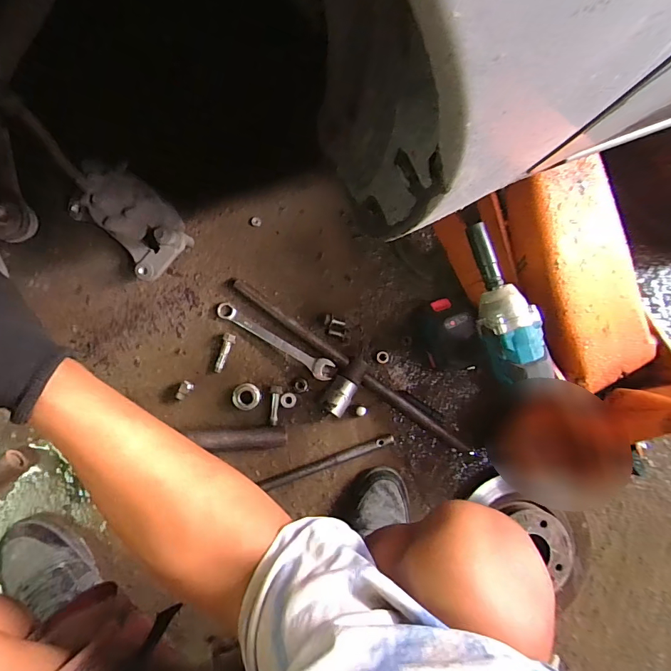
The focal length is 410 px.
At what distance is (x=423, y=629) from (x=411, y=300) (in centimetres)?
50.9

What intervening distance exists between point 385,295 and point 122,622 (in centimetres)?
53.3

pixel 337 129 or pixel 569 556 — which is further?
pixel 569 556

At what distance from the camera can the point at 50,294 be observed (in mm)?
600

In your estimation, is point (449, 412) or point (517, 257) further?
point (449, 412)

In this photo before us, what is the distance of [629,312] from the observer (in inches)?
21.53

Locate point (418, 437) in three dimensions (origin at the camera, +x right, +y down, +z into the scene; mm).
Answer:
(136, 166, 669)

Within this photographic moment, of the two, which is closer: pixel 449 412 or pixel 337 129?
pixel 337 129

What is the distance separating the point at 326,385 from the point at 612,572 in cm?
57.5

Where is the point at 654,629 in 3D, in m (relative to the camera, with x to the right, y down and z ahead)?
(0.548, 0.504, 0.702)

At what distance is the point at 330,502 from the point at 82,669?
373 millimetres

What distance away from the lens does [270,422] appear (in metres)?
0.635

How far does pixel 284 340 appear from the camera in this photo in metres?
0.649

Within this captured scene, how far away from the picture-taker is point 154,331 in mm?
624

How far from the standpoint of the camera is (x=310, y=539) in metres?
0.291

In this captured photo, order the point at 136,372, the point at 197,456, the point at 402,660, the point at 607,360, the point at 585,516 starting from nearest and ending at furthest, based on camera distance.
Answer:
the point at 402,660, the point at 197,456, the point at 607,360, the point at 136,372, the point at 585,516

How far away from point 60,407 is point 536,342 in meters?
0.450

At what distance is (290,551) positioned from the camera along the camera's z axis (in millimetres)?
285

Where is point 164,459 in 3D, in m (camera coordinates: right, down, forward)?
(-0.119, 0.086, 0.285)

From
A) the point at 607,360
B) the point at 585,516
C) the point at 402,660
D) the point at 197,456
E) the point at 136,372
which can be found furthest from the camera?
the point at 585,516

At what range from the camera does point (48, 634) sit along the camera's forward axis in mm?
359

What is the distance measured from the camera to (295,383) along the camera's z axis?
0.649 meters

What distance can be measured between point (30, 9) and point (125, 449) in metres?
0.447
